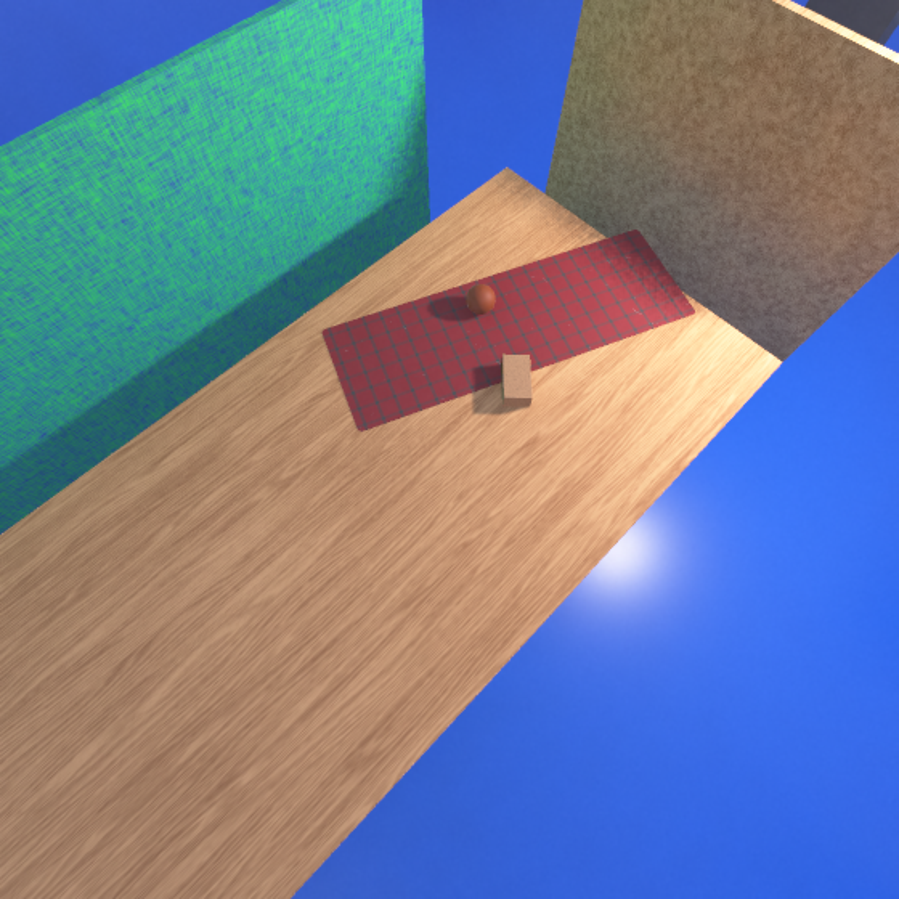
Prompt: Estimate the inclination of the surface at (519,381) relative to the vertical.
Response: 90 deg

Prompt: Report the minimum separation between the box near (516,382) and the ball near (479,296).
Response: 10.4 cm

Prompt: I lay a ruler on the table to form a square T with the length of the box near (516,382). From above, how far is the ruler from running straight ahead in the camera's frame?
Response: 90 deg

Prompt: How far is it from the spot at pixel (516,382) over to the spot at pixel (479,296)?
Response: 18.6 cm

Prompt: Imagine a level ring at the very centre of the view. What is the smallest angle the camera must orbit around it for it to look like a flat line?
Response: 67 deg

